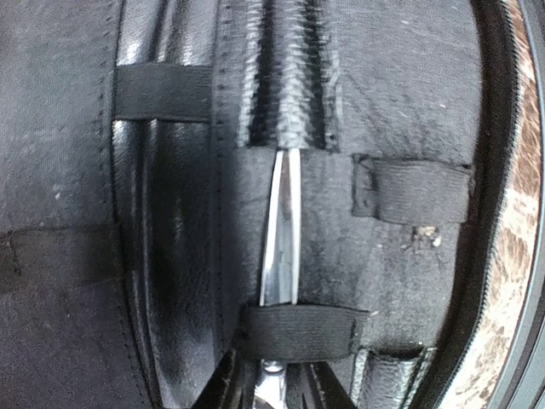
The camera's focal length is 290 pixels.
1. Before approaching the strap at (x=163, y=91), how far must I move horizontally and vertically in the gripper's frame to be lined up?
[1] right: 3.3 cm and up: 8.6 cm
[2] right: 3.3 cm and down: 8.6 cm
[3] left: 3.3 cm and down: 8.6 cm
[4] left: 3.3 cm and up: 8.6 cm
4
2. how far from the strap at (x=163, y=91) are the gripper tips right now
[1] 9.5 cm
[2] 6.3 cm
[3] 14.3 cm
1
